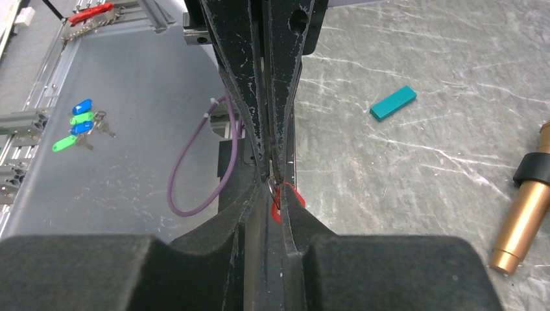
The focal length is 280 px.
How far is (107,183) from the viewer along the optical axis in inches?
18.98

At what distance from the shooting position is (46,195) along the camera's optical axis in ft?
1.62

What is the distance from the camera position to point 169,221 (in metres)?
0.43

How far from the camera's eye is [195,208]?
0.40 meters

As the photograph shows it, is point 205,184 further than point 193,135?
No

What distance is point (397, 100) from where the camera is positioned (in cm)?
45.2

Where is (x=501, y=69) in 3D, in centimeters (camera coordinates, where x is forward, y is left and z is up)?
(46.2, -36.7, 14.0)

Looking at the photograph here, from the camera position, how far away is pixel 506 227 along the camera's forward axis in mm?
342

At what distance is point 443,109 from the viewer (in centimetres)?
44.7

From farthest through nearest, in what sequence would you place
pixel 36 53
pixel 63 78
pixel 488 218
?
pixel 36 53 > pixel 63 78 > pixel 488 218

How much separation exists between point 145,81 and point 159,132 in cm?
13.7

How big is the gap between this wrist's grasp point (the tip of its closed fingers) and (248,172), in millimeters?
300

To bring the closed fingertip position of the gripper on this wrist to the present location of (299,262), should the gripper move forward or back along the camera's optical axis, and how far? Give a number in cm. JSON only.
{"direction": "back", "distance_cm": 10.5}

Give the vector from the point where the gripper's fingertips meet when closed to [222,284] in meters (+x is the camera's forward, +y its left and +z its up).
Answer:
(-0.091, 0.006, -0.009)

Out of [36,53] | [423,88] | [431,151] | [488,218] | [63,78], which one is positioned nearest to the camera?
[488,218]

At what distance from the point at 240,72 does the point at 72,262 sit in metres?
0.10

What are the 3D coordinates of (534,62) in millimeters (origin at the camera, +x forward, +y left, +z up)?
(458, -418, 151)

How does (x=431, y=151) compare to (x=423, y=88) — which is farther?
(x=423, y=88)

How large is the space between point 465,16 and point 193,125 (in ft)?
1.78

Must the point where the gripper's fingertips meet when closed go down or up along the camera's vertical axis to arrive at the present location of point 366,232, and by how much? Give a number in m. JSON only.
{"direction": "down", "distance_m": 0.090}

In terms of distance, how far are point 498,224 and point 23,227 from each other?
73.2 centimetres

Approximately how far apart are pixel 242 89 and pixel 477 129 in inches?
17.22

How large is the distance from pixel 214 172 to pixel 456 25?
513 millimetres

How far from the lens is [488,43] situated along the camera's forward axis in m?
0.49

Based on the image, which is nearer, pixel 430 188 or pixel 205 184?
pixel 430 188

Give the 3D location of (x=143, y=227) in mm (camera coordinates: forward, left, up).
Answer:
(435, 212, -114)

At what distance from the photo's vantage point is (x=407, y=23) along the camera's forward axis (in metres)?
0.54
